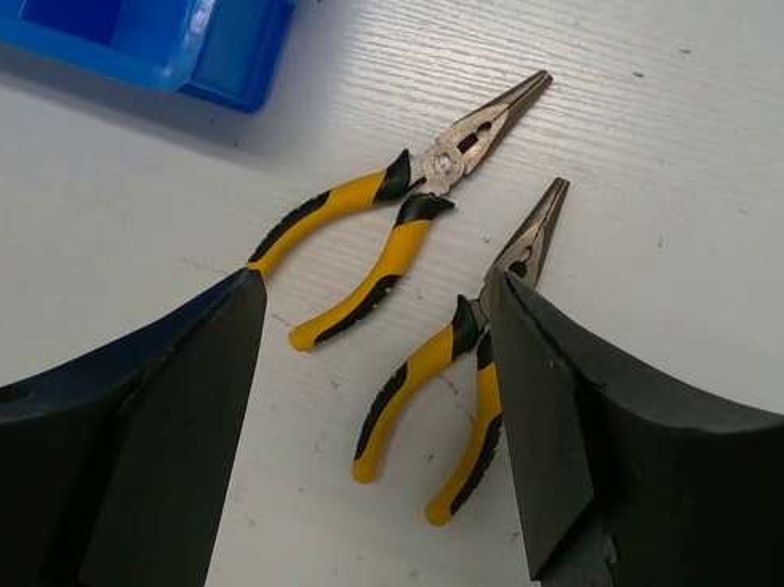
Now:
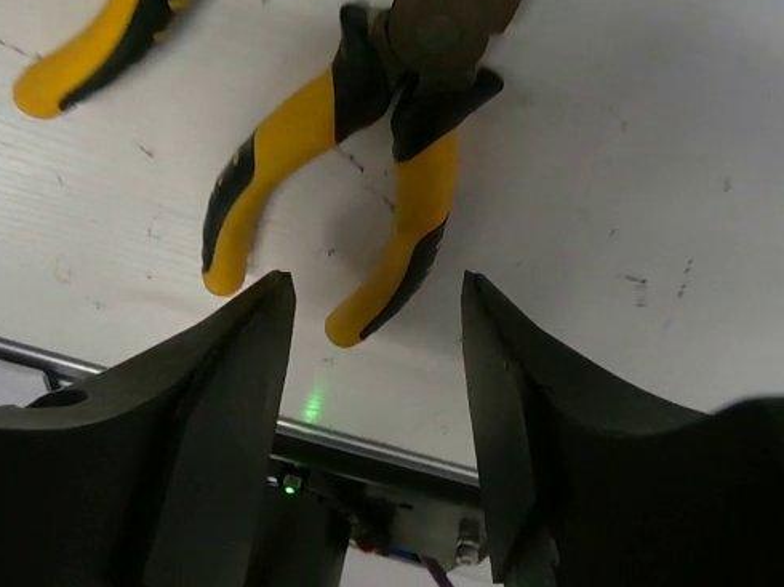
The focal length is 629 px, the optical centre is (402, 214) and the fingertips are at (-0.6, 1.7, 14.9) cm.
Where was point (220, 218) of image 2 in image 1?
[379, 412]
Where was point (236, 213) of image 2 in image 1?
[389, 408]
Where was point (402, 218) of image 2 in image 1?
[480, 410]
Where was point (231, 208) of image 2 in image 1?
[387, 405]
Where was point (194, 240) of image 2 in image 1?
[345, 449]
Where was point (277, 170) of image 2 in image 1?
[419, 377]
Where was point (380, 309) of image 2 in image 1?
[464, 481]
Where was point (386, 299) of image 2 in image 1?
[469, 472]
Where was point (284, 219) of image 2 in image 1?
[404, 434]
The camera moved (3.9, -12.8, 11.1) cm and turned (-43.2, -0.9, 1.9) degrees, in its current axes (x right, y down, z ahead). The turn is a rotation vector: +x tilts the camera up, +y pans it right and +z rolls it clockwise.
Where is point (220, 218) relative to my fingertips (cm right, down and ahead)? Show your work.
Same point in image 1: (379, 412)
Lens distortion: small
With the camera's turn undone = (379, 412) rotated by (43.2, 0.9, -1.9) degrees = (387, -88)
Parallax in y = -88 - 218 = -306 px
Pixels from centre = -88 - 214 = -302 px
Depth = (focal length · move down - pixels from centre · move ahead) / parallax = (629 · (-12.8) - (-302) · 11.1) / (-306) = (-8051.2 - (-3352.2)) / (-306) = -4699 / (-306) = 15.4 cm
Right of the camera = (x - centre x) · depth / focal length = (220 - 402) · 15.4 / 629 = -4.5 cm
Down from the camera = (y - centre y) · depth / focal length = (218 - 214) · 15.4 / 629 = 0.1 cm
From the fingertips = (right, down, depth) - fingertips = (-4.5, 0.1, 15.4) - (-0.6, 1.7, 14.9) = (-3.9, -1.6, 0.5) cm
If I closed now, would that point be between the fingertips? maybe
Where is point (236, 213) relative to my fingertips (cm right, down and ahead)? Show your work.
Same point in image 1: (389, 408)
Lens distortion: small
With the camera's turn undone = (389, 408) rotated by (43.2, 0.9, -1.9) degrees = (397, -93)
Parallax in y = -93 - 213 = -306 px
Pixels from centre = -93 - 214 = -307 px
Depth = (focal length · move down - pixels from centre · move ahead) / parallax = (629 · (-12.8) - (-307) · 11.1) / (-306) = (-8051.2 - (-3407.7)) / (-306) = -4643.5 / (-306) = 15.2 cm
Right of the camera = (x - centre x) · depth / focal length = (236 - 402) · 15.2 / 629 = -4.0 cm
Down from the camera = (y - centre y) · depth / focal length = (213 - 214) · 15.2 / 629 = 0.0 cm
From the fingertips = (right, down, depth) - fingertips = (-4.0, 0.0, 15.2) - (-0.6, 1.7, 14.9) = (-3.4, -1.7, 0.3) cm
If I closed now, would that point be between the fingertips? maybe
